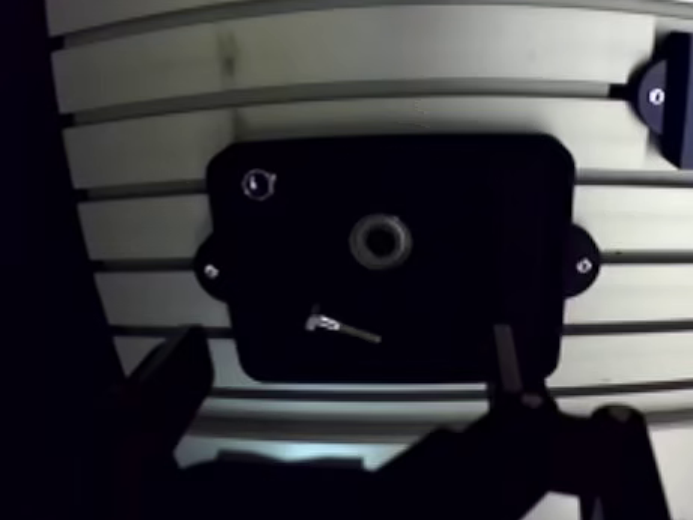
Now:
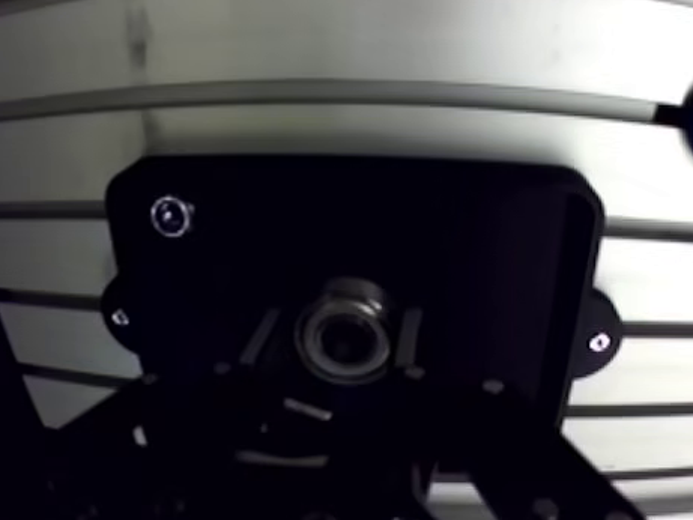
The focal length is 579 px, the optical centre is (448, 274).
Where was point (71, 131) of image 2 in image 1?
[170, 127]
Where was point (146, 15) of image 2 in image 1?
[234, 38]
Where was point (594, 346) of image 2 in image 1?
[580, 268]
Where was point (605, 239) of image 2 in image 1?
[578, 187]
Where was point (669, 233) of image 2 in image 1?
[629, 181]
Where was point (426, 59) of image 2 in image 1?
[440, 63]
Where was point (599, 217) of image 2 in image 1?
[570, 166]
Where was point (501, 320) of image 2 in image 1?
[506, 251]
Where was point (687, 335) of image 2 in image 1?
[654, 262]
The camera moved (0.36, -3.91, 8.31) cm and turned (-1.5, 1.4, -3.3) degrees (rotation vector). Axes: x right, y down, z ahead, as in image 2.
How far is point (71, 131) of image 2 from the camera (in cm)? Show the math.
Same point in image 1: (170, 127)
Lens distortion: too large to triangulate
Depth ≈ 20.8 cm
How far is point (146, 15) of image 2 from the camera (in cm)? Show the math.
Same point in image 1: (234, 38)
Lens distortion: too large to triangulate
Depth ≈ 18.8 cm
